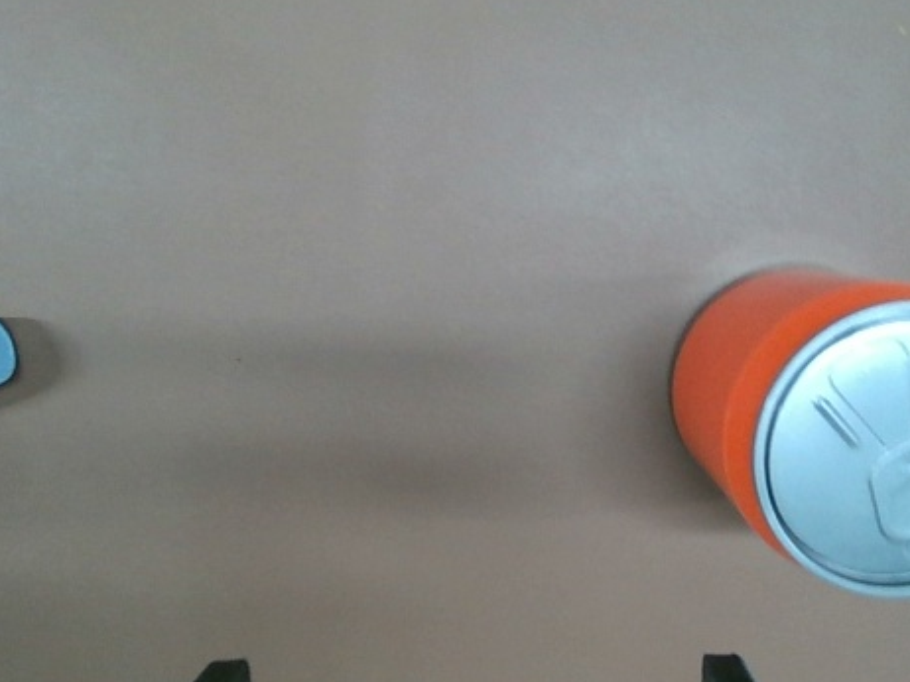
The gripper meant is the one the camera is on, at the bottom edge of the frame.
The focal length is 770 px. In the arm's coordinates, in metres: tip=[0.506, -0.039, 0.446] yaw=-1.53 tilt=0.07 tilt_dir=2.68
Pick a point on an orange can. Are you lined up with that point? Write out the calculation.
Orange can: at (871, 420)
Where the gripper would land: (529, 361)
Offset right in the picture ~ 0.189 m
Offset up in the picture ~ -0.005 m
Picture right, in the arm's axes = (cos(yaw), sin(yaw)) = (cos(-1.53), sin(-1.53)) = (0.041, -0.999)
Picture up, in the arm's axes = (-sin(yaw), cos(yaw)) = (0.999, 0.041)
Move = offset right * picture right + offset up * picture up = 0.189 * (0.041, -0.999) + (-0.005) * (0.999, 0.041) = (0.003, -0.189) m
Target = tip + move = (0.506, -0.039) + (0.003, -0.189) = (0.509, -0.228) m
Length of the move = sqrt(0.003**2 + (-0.189)**2) = 0.189 m
Lined up (within 0.02 m)? 0.189 >= 0.02, so no
